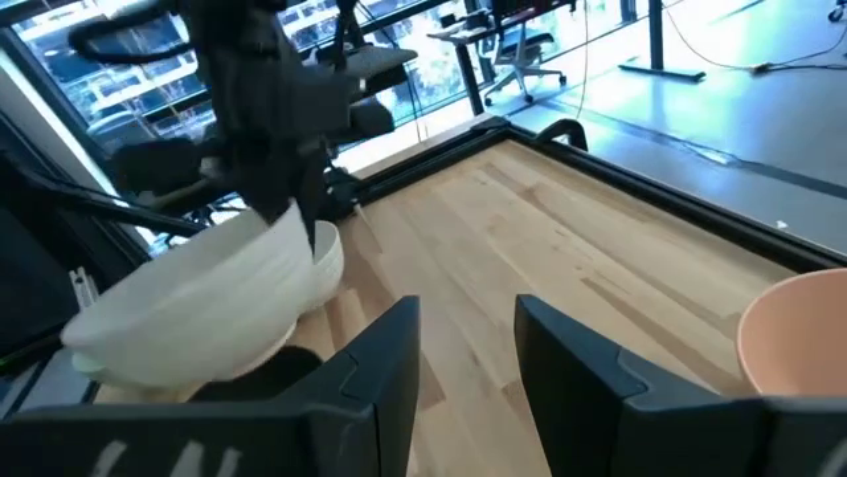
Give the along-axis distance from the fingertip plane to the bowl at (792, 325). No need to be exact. about 15cm
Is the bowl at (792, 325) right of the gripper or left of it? right
